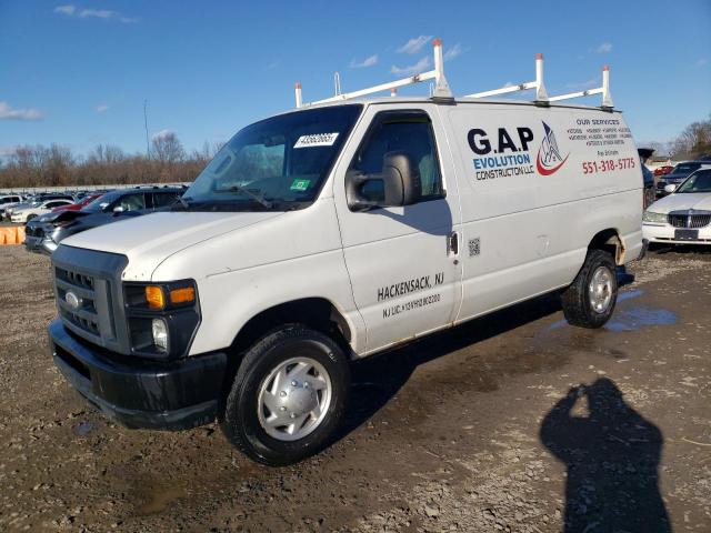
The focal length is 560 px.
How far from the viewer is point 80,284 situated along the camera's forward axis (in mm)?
3463

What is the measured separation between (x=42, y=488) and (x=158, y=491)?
0.71 m

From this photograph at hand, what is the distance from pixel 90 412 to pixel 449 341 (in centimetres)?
347

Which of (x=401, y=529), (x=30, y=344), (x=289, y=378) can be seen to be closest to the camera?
(x=401, y=529)

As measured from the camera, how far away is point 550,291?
5520 millimetres

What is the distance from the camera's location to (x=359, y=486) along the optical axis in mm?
3314

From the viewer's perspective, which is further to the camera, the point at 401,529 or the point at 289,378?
the point at 289,378

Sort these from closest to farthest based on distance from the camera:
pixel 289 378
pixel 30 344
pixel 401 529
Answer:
pixel 401 529 → pixel 289 378 → pixel 30 344

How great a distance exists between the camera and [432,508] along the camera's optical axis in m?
3.08

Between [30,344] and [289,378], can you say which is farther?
[30,344]

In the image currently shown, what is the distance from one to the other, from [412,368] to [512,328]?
173cm

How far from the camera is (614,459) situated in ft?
11.3

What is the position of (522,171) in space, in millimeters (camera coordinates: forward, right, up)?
(4906, 1453, 825)

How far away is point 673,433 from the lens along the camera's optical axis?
12.3ft

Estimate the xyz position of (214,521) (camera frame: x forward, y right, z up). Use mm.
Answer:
(3059, -761, -1381)

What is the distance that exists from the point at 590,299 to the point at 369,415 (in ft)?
10.0

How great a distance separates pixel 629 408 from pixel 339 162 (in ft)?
9.17

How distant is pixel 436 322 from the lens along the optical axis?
4324mm

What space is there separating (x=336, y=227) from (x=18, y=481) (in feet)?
8.32

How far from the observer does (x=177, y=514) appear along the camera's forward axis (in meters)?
3.14

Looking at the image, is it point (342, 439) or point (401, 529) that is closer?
point (401, 529)

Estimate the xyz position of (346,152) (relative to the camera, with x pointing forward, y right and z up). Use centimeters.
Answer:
(371, -6, 75)

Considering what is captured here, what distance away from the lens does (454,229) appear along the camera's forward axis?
14.0ft
